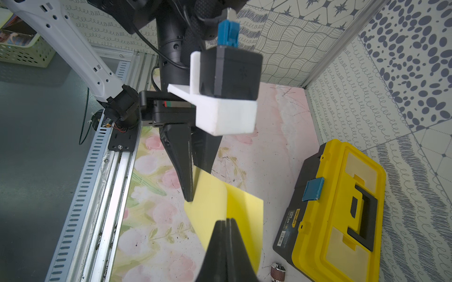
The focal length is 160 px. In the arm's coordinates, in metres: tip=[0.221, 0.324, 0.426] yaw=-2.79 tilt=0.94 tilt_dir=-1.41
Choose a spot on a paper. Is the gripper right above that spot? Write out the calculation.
Paper: at (220, 202)
Where the gripper would land: (210, 225)
Gap right in the picture ≈ 0.001 m
Gap up in the picture ≈ 0.015 m
Picture right, in the arm's axes = (cos(yaw), sin(yaw)) = (cos(-2.79), sin(-2.79)) = (-0.939, -0.344)
Picture up, in the arm's axes = (-sin(yaw), cos(yaw)) = (0.344, -0.939)
Move = gap right × picture right + gap up × picture up = 0.001 × (-0.939, -0.344) + 0.015 × (0.344, -0.939) = (0.004, -0.014) m
Goal = tip + move = (0.221, 0.324) + (0.004, -0.014) = (0.225, 0.310) m
Length of the move = √(0.004² + (-0.014)²) = 0.015 m
Lined up (within 0.02 m)? 0.015 < 0.02, so yes
